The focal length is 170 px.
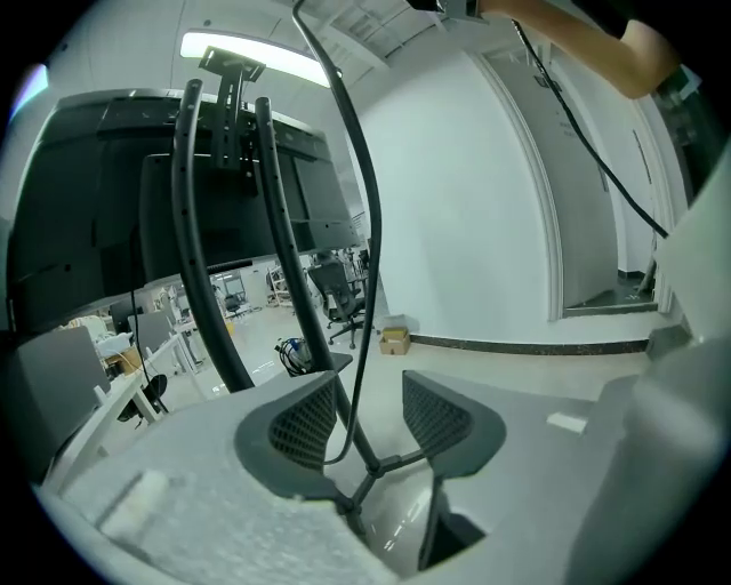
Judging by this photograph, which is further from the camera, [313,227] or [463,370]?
[463,370]

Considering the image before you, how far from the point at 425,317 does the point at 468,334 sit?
0.400 meters

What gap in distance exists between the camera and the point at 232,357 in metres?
0.241

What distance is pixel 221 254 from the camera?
11.99 inches

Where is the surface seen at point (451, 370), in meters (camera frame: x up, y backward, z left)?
(-0.596, -1.127, -0.610)

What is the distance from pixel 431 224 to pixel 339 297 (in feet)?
3.860

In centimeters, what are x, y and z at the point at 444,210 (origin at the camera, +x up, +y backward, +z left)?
(56.9, -111.7, -54.7)

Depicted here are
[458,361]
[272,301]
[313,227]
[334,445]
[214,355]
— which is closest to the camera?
[214,355]

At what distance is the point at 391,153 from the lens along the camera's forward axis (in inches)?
48.13

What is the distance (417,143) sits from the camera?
1057mm

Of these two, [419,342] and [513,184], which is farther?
[419,342]

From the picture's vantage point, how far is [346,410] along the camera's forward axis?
0.434m

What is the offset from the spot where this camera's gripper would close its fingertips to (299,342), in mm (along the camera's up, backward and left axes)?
(-102, -367, 211)

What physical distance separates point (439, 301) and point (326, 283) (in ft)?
3.768

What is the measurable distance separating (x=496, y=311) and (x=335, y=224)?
47.52 inches

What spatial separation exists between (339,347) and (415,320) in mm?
943

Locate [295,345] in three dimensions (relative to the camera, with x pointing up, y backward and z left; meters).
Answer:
(-0.162, -0.466, 0.213)

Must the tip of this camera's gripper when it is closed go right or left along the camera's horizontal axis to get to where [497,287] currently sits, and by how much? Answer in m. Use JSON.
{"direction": "right", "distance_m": 0.880}

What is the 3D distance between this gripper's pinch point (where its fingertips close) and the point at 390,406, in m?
1.110

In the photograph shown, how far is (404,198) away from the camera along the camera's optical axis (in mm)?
1289

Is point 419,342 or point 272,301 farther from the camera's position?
point 272,301

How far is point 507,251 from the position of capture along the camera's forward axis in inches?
36.27

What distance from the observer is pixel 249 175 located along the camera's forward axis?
0.364 metres

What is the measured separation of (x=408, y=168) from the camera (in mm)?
1179

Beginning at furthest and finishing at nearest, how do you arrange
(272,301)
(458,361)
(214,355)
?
(272,301) → (458,361) → (214,355)

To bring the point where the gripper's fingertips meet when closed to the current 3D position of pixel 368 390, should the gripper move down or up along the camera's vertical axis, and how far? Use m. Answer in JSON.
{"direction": "down", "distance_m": 0.690}

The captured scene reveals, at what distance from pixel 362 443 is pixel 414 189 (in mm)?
1551
